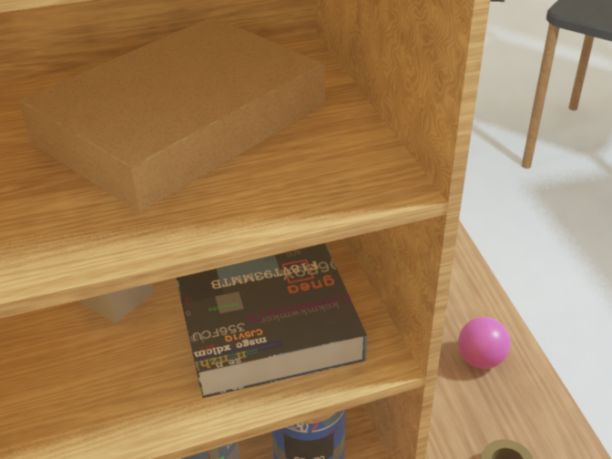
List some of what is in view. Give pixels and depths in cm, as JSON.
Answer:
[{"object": "ball", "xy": [484, 342], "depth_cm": 83.6}, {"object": "book", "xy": [270, 320], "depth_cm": 63.5}]

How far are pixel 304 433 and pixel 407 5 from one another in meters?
0.38

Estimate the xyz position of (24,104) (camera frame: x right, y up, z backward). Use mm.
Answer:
(-191, 85, -547)

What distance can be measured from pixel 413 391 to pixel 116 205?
299 millimetres

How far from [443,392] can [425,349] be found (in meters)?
0.26

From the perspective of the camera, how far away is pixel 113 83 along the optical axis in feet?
1.85

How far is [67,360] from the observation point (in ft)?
2.12

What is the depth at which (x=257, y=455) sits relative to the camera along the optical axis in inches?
30.68

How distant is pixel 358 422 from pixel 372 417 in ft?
0.05

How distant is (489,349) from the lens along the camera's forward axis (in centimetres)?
83.5

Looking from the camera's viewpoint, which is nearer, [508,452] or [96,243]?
[96,243]

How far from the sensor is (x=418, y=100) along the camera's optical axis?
1.719 ft

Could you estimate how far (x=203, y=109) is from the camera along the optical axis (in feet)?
1.76

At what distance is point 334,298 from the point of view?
25.70 inches

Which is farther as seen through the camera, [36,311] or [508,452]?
[508,452]

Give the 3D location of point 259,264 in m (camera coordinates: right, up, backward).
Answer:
(-0.040, -0.030, -0.686)

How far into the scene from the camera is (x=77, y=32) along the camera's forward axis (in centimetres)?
63.6

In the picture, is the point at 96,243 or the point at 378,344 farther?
the point at 378,344
